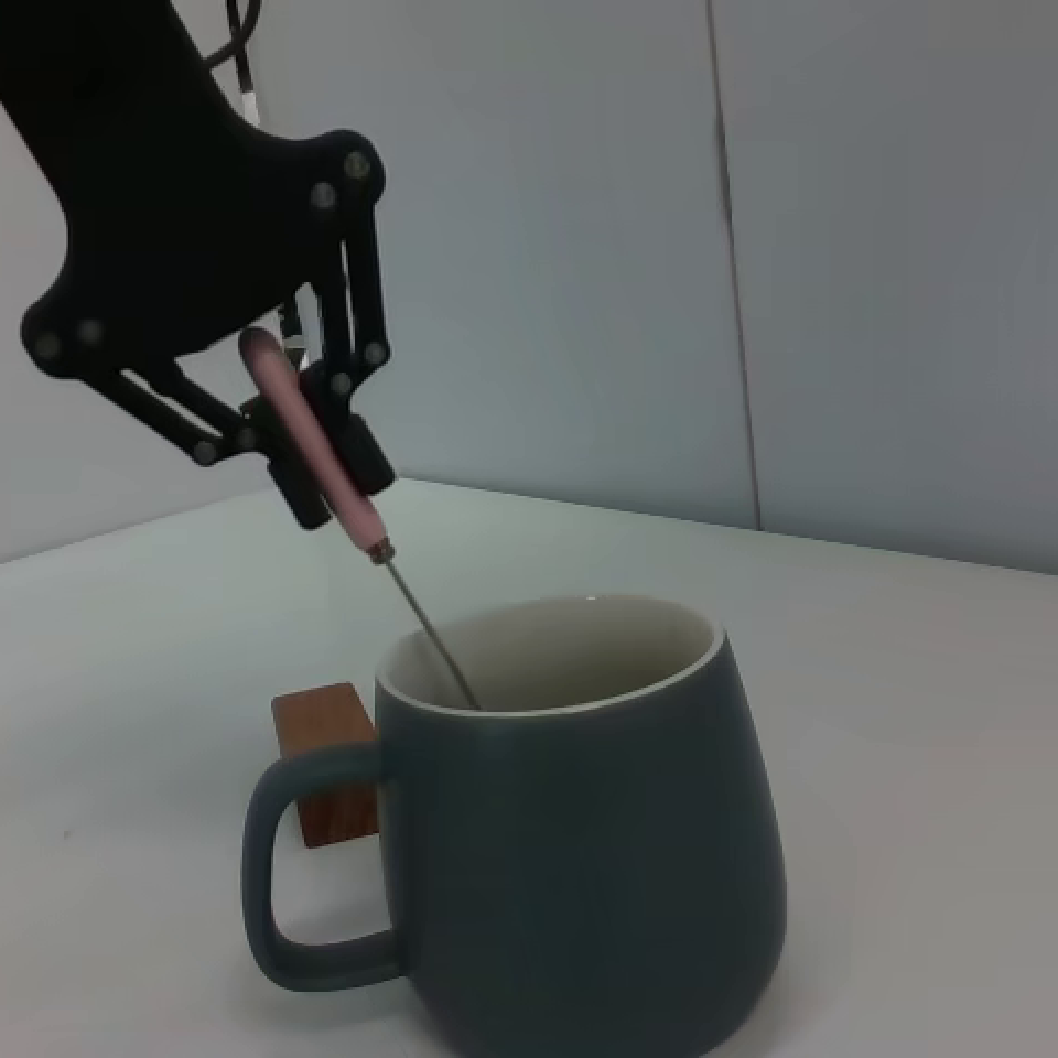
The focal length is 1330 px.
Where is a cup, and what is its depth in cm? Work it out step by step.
Position in the image: (605, 882)
Edge pixels: (245, 826), (776, 826)
Apparent size = 776 - 245 = 531 px
Actual size ≈ 12.0 cm
Depth = focal length · actual size / apparent size = 1330 · 12.0 / 531 = 30.1 cm
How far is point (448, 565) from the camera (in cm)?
71.5
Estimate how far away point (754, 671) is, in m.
0.508
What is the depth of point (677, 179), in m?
0.675
